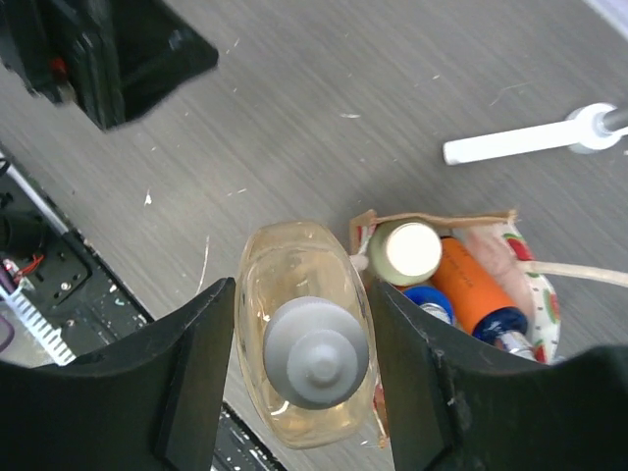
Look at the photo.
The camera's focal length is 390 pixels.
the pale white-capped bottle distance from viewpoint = 4.6 in
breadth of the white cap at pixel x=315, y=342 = 1.3 in
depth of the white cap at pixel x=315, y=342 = 4.4 in
